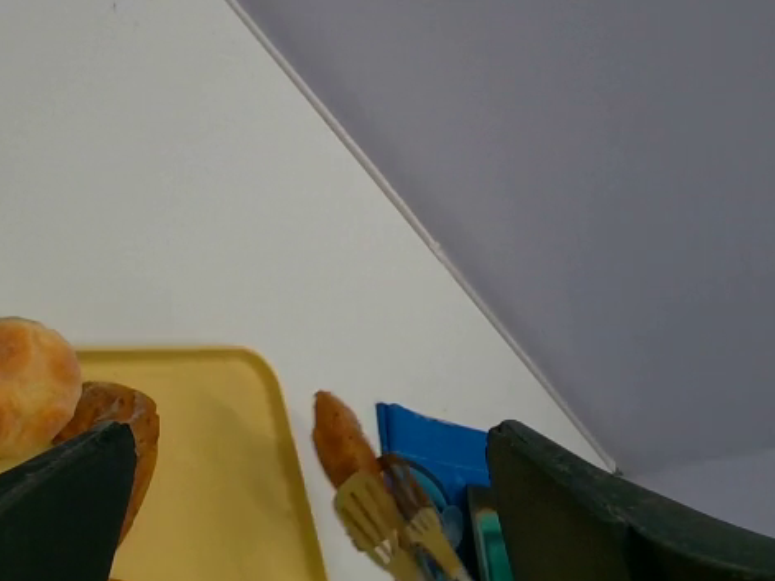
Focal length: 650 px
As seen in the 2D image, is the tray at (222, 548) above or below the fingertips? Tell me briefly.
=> The tray at (222, 548) appears below the fingertips in the 2D image.
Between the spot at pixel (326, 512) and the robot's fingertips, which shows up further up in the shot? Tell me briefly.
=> In the shot, the robot's fingertips appear further up.
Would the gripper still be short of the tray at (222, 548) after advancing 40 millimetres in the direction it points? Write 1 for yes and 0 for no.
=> 1
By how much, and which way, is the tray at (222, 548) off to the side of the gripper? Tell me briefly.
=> 64 millimetres left, more or less.
